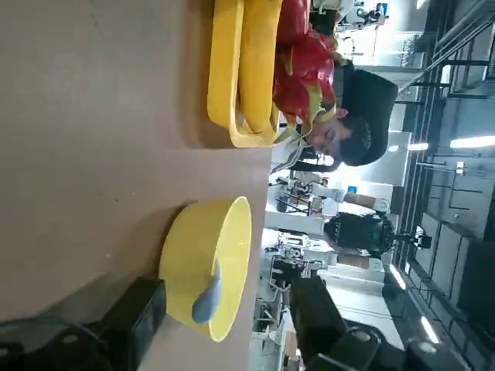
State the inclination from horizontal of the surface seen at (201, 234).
73 degrees
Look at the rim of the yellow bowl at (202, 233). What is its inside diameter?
4.4 inches
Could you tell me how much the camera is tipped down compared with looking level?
13 degrees
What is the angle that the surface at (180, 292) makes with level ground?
75 degrees
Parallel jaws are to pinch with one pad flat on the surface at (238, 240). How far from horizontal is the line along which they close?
31 degrees
